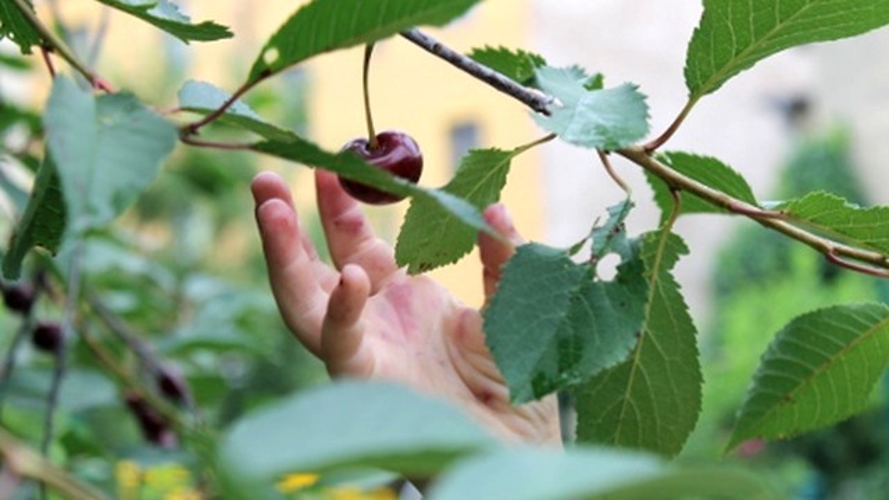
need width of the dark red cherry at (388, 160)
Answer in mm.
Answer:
The dark red cherry at (388, 160): about 23 millimeters.
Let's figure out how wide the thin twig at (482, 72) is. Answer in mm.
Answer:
Somewhere near 4 millimeters.
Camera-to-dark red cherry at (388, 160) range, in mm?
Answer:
It's roughly 569 millimeters from the lens.
